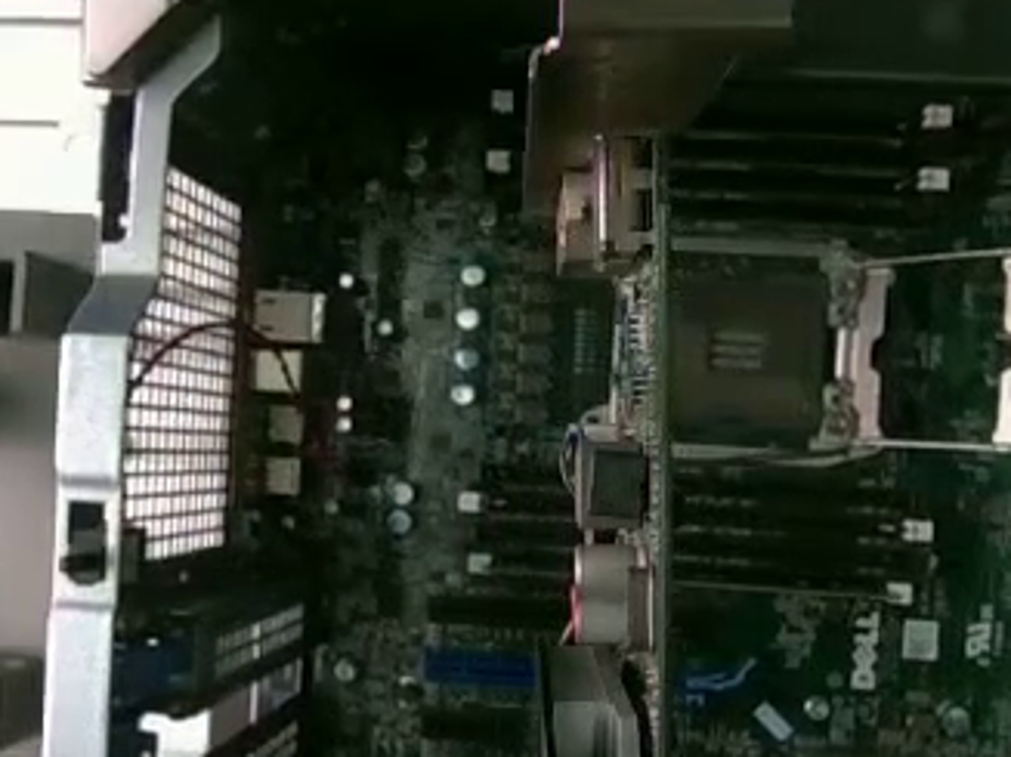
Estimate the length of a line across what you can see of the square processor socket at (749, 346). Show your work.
Physical span: about 5.8 cm
Edge pixels: (749, 276), (749, 446)
Apparent span = 446 - 276 = 170 px
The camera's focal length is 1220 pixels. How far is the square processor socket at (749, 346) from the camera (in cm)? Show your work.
Depth = focal length * physical span / apparent span = 1220 * 5.8 / 170 = 41.6 cm
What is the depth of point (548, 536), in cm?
42.1
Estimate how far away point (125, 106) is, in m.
0.302
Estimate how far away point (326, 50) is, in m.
0.383
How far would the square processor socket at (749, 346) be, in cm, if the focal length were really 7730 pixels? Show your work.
Depth = focal length * physical span / apparent span = 7730 * 5.8 / 170 = 263.7 cm
